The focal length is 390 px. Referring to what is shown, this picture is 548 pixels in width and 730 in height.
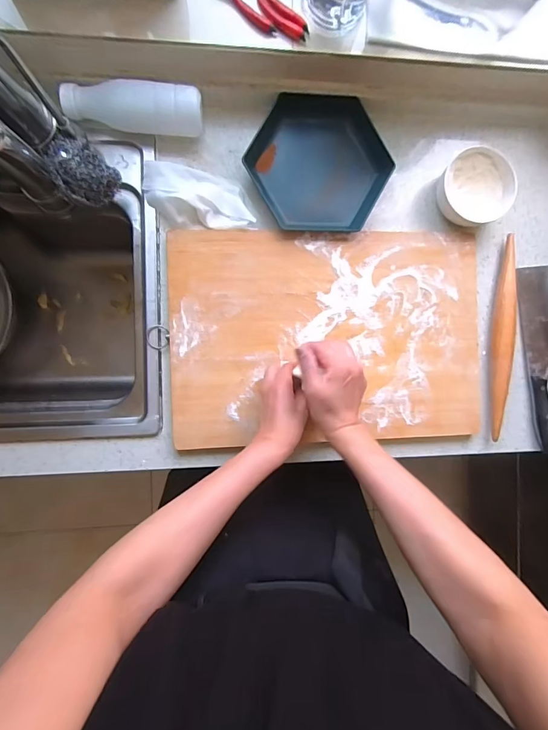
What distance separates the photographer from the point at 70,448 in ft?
1.835

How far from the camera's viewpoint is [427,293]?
23.28 inches

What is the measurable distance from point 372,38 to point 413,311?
0.362 metres

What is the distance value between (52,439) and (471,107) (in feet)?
2.607

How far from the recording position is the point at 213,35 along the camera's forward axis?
511 millimetres

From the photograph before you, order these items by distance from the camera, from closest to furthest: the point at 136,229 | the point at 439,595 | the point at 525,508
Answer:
the point at 439,595
the point at 136,229
the point at 525,508

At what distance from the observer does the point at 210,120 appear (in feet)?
1.848

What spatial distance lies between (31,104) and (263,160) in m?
0.292

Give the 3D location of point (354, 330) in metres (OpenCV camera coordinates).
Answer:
(0.120, -0.051, 0.583)

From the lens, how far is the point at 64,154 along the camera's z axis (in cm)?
46.8

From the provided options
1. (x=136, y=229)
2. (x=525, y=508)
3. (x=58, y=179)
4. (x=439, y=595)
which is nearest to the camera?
(x=439, y=595)

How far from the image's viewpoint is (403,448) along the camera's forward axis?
61.2 centimetres

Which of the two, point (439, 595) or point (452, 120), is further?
point (452, 120)

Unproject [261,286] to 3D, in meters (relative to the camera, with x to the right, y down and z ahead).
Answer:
(-0.017, -0.113, 0.565)

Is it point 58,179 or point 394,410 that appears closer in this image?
point 58,179

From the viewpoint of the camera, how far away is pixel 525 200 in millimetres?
626

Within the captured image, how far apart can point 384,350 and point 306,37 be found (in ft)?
1.388

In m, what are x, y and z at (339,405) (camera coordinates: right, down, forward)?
(0.078, 0.048, 0.465)

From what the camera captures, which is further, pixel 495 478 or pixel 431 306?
pixel 495 478

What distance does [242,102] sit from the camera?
55.3 centimetres

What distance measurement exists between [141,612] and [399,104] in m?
0.718

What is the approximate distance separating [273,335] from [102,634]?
0.391 metres

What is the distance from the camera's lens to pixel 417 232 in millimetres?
593
